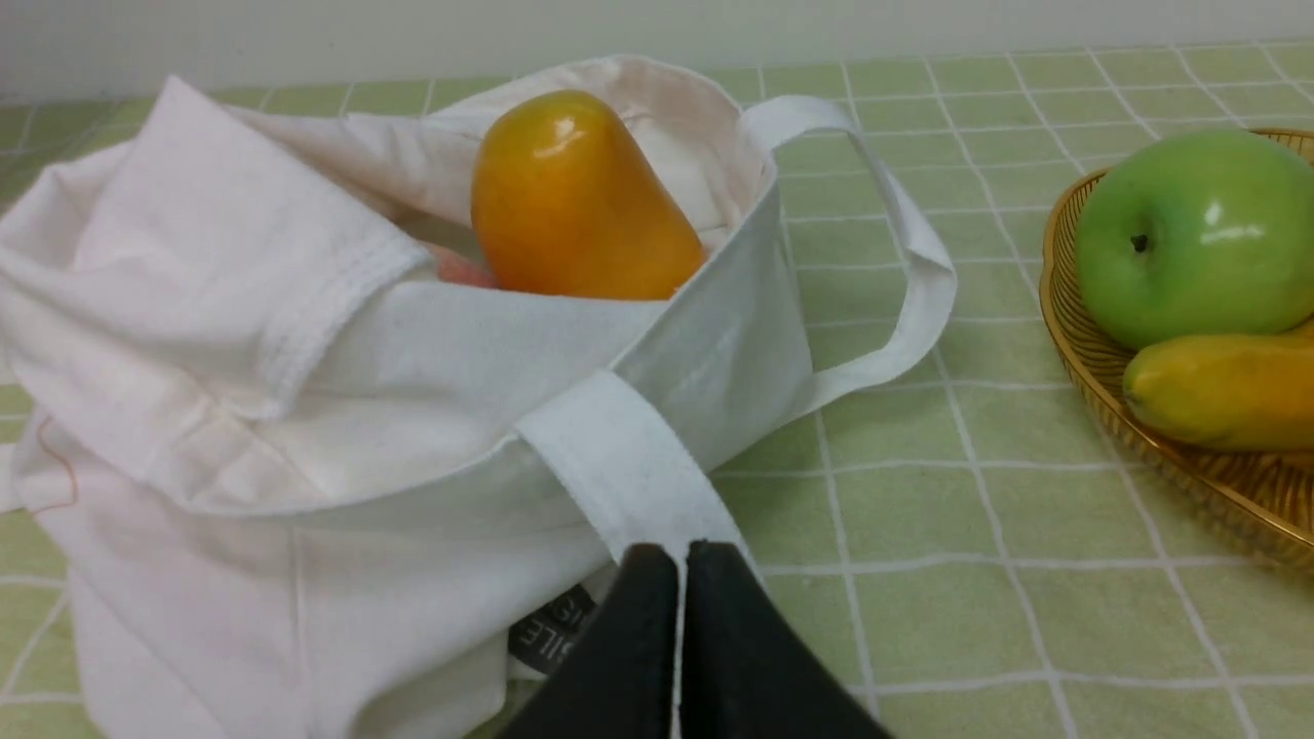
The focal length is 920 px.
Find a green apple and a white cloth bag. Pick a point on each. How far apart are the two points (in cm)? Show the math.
Green apple: pixel (1197, 214), depth ≈ 29.8 cm
White cloth bag: pixel (349, 450), depth ≈ 21.0 cm
Gap across the image ≈ 25.2 cm
Depth gap = 29.8 - 21.0 = 8.8 cm
Total distance = √(gap across the image² + depth gap²) = √(25.2² + 8.8²) = 26.7 cm
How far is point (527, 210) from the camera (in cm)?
26.3
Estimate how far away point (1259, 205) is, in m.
0.291
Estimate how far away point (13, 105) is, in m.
0.563
